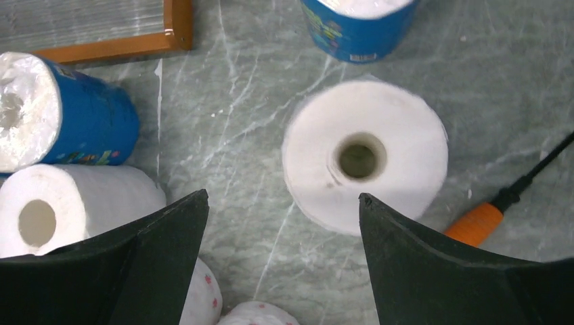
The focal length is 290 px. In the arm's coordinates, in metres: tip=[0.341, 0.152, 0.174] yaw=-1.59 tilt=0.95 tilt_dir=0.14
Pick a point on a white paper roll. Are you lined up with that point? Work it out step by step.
White paper roll: at (365, 140)
Going straight down, the gripper lands at: (303, 192)
Error right in the image ≈ 0.044 m
Error up in the image ≈ 0.037 m
Image right, in the arm's axes = (cos(yaw), sin(yaw)) = (cos(-1.59), sin(-1.59)) = (-0.019, -1.000)
Image up, in the arm's axes = (-sin(yaw), cos(yaw)) = (1.000, -0.019)
Move = error right × image right + error up × image up = 0.044 × (-0.019, -1.000) + 0.037 × (1.000, -0.019) = (0.036, -0.045) m
Target = tip + move = (0.341, 0.152) + (0.036, -0.045) = (0.377, 0.107) m
Distance to move = √(0.036² + (-0.045)²) = 0.058 m
Lined up (within 0.02 m)? 0.058 ≥ 0.02, so no
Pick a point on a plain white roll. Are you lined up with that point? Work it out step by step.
Plain white roll: at (66, 202)
Going straight down, the gripper lands at: (303, 192)
Error right in the image ≈ -0.205 m
Error up in the image ≈ -0.010 m
Image right, in the arm's axes = (cos(yaw), sin(yaw)) = (cos(-1.59), sin(-1.59)) = (-0.019, -1.000)
Image up, in the arm's axes = (-sin(yaw), cos(yaw)) = (1.000, -0.019)
Move = error right × image right + error up × image up = -0.205 × (-0.019, -1.000) + (-0.010) × (1.000, -0.019) = (-0.006, 0.205) m
Target = tip + move = (0.341, 0.152) + (-0.006, 0.205) = (0.335, 0.357) m
Distance to move = √((-0.006)² + 0.205²) = 0.205 m
Lined up (within 0.02 m)? 0.205 ≥ 0.02, so no
